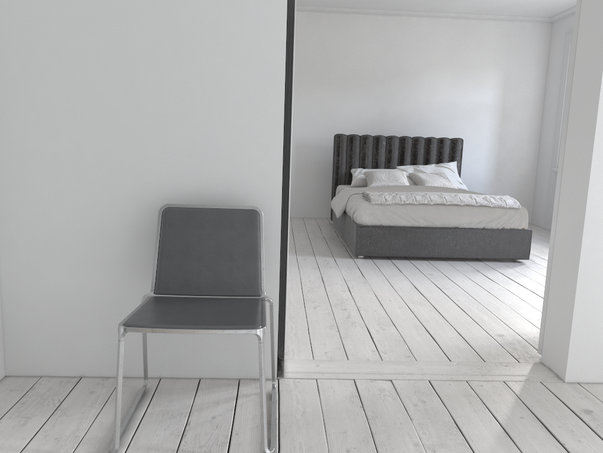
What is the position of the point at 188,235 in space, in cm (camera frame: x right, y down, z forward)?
(-45, 4, 210)

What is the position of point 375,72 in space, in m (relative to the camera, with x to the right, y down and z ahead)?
(0.99, -2.04, 7.03)

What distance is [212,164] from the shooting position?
2.20 m

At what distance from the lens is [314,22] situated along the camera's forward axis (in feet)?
22.6

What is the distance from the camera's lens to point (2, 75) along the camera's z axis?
2102 mm

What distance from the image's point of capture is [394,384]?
2.34 metres

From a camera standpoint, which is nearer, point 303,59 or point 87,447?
point 87,447

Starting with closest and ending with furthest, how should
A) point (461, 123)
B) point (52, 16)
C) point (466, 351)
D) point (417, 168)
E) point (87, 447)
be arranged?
1. point (87, 447)
2. point (52, 16)
3. point (466, 351)
4. point (417, 168)
5. point (461, 123)

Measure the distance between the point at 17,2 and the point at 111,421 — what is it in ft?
5.47

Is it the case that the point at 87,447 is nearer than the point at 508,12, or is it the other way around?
the point at 87,447

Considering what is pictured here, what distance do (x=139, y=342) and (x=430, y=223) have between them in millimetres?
3182

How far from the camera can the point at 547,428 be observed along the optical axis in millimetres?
2026

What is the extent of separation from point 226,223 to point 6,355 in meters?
1.16

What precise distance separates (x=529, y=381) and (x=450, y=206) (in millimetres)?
2563

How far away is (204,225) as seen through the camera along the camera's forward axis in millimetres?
2101

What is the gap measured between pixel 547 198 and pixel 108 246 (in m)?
6.31

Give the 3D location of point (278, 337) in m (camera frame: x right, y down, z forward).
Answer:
(-0.11, 0.53, 2.47)

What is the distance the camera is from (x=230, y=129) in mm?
2177

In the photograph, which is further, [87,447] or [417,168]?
[417,168]

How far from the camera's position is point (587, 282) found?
2355mm

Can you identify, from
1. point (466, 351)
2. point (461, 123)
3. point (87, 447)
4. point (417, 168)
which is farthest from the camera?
point (461, 123)

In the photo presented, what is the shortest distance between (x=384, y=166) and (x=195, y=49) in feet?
16.0

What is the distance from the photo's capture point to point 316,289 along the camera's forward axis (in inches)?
150
